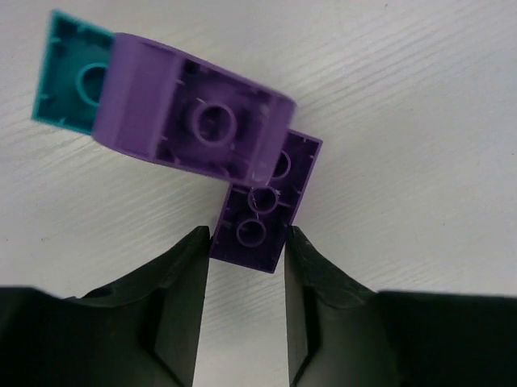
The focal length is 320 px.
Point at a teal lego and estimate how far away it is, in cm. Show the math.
Pixel: (73, 76)
Endpoints: (62, 127), (84, 21)
Span in pixels = √((84 - 62)² + (127 - 21)²) = 108 px
Physical span ≈ 3.0 cm
Distance = focal length × physical span / span in pixels = 320 × 3.0 / 108 = 8.9 cm
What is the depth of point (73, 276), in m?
0.152
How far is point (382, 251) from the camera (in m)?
0.166
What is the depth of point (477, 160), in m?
0.160
